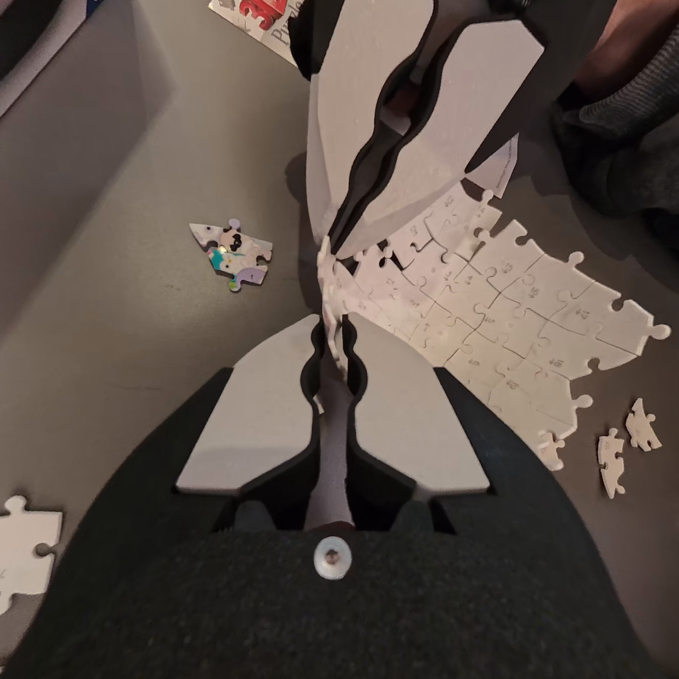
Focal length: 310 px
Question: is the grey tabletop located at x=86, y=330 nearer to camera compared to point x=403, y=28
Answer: No.

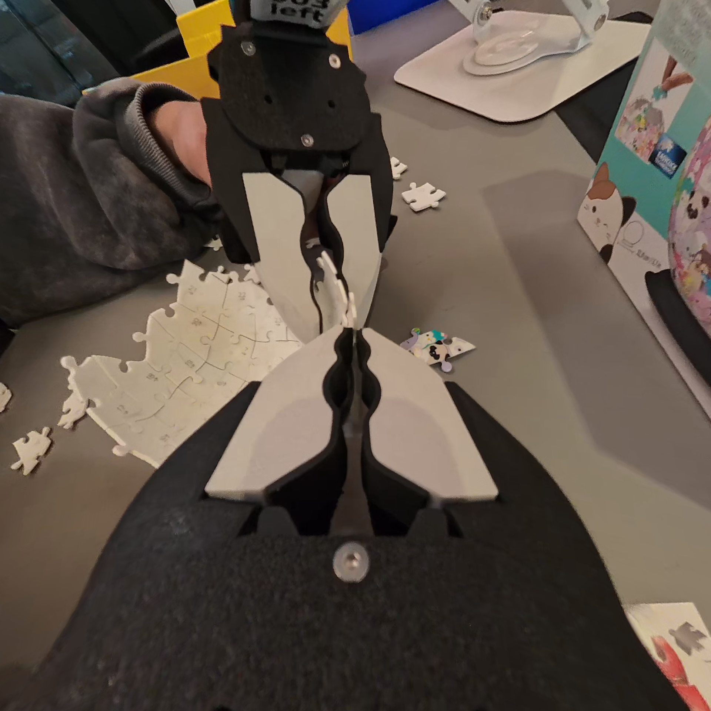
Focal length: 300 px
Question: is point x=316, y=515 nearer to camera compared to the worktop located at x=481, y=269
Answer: Yes.

